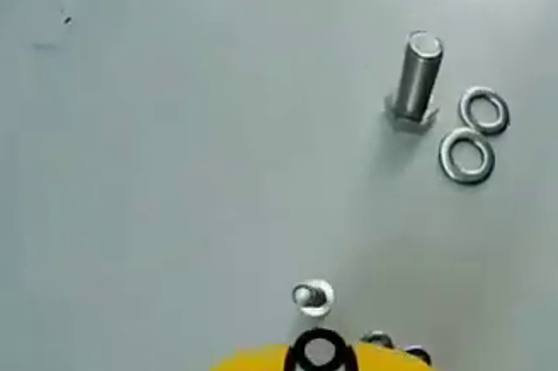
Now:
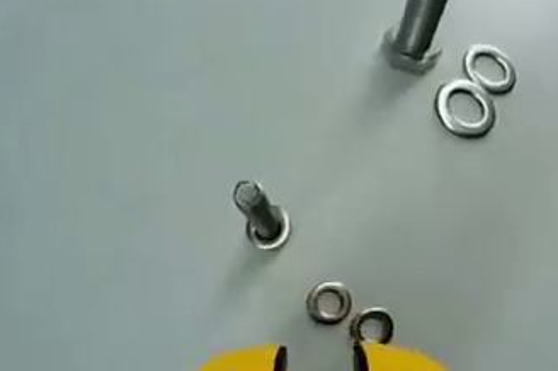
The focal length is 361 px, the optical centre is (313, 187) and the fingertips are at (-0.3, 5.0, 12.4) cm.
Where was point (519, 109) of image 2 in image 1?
[515, 145]
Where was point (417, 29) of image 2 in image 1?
[414, 97]
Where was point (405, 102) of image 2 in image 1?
[411, 161]
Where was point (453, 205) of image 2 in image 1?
[465, 247]
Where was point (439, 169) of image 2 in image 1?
[449, 217]
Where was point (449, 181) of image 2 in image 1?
[459, 226]
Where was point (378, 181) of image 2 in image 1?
[397, 238]
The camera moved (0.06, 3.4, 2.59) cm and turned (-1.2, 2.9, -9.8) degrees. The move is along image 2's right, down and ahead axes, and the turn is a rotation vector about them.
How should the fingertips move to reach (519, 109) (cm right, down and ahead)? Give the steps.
Same point in image 1: (515, 145)
Lens distortion: too large to triangulate
Depth ≈ 18.2 cm
Right of the camera ≈ 12.0 cm
Down from the camera ≈ -4.5 cm
From the fingertips = (right, down, depth) - fingertips = (12.0, -4.5, 18.2) - (-0.3, 5.0, 12.4) = (12.3, -9.5, 5.8) cm
Would closing now pinch that exact spot? no
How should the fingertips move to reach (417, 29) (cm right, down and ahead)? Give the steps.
Same point in image 1: (414, 97)
Lens distortion: too large to triangulate
Depth ≈ 16.0 cm
Right of the camera ≈ 5.1 cm
Down from the camera ≈ -7.7 cm
From the fingertips = (right, down, depth) - fingertips = (5.1, -7.7, 16.0) - (-0.3, 5.0, 12.4) = (5.4, -12.7, 3.6) cm
Would closing now pinch that exact spot? no
